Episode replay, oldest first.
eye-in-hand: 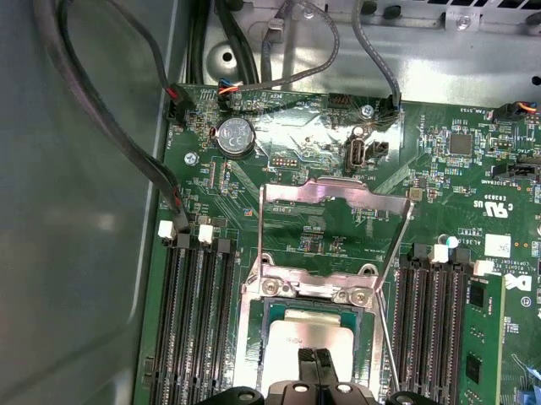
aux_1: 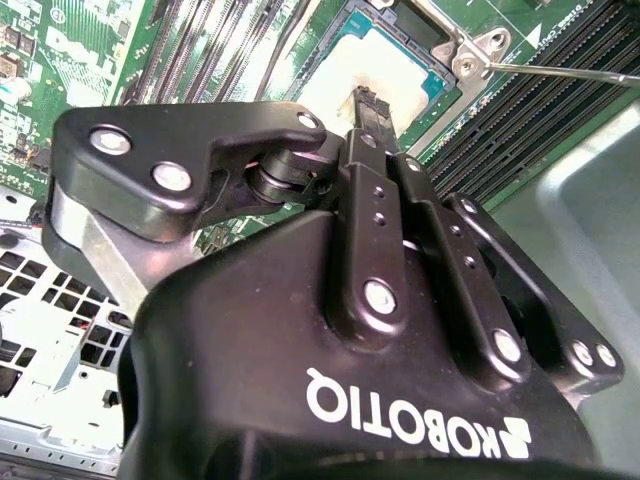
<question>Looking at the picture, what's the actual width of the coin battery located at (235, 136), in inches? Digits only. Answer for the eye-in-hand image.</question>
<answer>0.8</answer>
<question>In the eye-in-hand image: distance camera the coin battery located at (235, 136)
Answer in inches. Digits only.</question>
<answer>7.2</answer>
